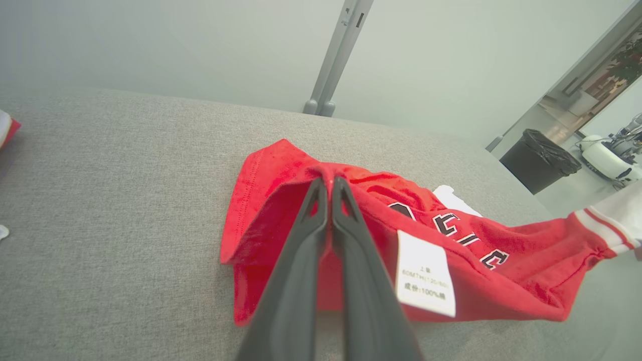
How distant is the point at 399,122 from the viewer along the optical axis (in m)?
0.940

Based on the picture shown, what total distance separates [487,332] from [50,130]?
1.743ft

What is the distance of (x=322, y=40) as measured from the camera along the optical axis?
2.066 ft

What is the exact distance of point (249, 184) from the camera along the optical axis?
27.2cm

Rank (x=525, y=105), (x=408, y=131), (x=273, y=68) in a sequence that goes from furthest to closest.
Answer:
(x=525, y=105), (x=273, y=68), (x=408, y=131)

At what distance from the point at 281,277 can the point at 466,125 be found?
1218mm

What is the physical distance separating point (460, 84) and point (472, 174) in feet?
1.744

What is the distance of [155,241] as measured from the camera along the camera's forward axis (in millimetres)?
210

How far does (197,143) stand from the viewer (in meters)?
0.304

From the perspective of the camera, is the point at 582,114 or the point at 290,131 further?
the point at 582,114

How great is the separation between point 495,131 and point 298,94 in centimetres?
99.8

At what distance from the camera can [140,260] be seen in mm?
197

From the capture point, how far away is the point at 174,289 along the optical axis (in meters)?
0.192

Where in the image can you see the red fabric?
(451, 235)

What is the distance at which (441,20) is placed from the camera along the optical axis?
0.680m

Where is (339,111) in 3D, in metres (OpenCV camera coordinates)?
(0.066, -0.205, 0.826)

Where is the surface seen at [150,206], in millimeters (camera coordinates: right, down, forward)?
(-161, 33, 229)

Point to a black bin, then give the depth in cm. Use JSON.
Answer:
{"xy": [539, 158], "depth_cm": 105.9}

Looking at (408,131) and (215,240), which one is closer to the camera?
(215,240)
